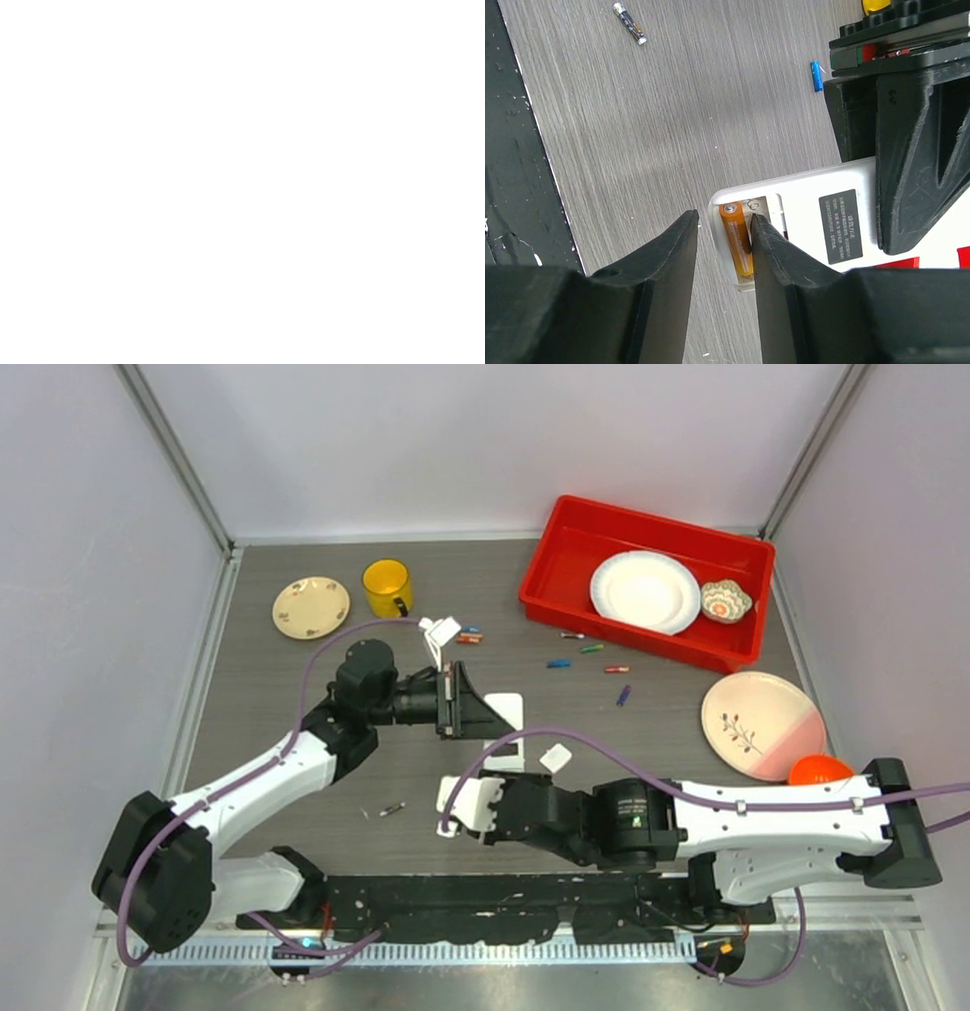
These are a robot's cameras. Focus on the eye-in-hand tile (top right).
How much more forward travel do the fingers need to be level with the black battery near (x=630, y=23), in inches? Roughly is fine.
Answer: Around 9 in to go.
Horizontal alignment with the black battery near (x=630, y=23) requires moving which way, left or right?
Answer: For the black battery near (x=630, y=23), it's left.
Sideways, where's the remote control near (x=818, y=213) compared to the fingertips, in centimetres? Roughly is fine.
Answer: Estimate: 4 cm right.
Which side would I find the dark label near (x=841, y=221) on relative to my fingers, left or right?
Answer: Right, no doubt.
